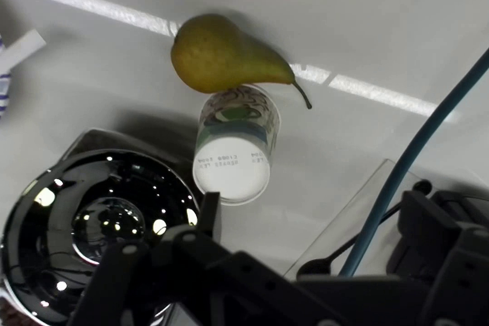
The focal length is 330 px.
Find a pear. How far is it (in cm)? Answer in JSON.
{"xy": [223, 58], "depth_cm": 28.1}
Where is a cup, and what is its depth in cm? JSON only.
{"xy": [239, 124], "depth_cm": 26.3}
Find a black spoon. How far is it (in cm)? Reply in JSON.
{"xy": [318, 266], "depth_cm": 44.6}
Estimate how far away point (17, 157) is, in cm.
39.3
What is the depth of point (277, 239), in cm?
43.7
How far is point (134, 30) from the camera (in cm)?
32.6
